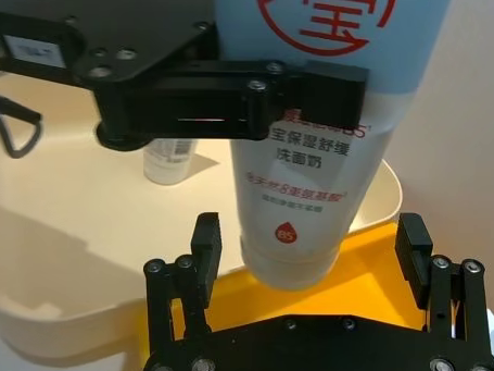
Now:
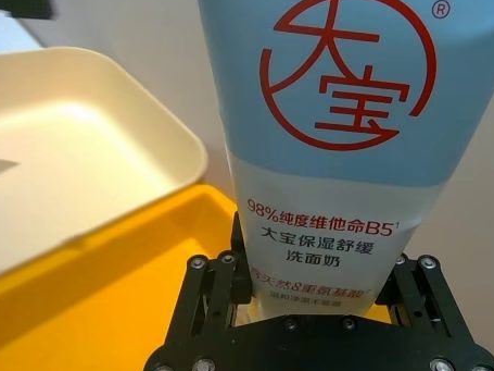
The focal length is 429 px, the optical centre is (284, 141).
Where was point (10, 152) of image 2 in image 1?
[215, 153]
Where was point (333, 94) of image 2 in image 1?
moved
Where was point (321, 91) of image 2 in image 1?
moved
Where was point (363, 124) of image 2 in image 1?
moved
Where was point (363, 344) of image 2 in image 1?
on the gripper
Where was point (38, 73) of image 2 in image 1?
hidden
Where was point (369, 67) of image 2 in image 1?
moved
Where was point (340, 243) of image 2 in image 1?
moved
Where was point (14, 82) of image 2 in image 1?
hidden
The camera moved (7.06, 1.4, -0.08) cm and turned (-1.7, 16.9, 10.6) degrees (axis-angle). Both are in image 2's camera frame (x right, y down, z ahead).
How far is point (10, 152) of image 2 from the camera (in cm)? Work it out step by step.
Same point in image 1: (215, 153)
Lens distortion: small
Corrected for the turn = (215, 153) rotated by (1.7, -16.9, -10.6) degrees = (78, 167)
Shift in x = 78 - 10 = 68 px
Pixels from centre = 78 - 284 = -206 px
Depth = (focal length * move right - pixels from centre * move ahead) / shift = (429 * 7.06 - (-206) * (-0.08)) / 68 = (3028.74 - 16.48) / 68 = 3012.26 / 68 = 44.3 cm
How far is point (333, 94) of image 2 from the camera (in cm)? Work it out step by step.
Same point in image 1: it moved, so can't triangulate
Depth by eye ~ 9.4 cm
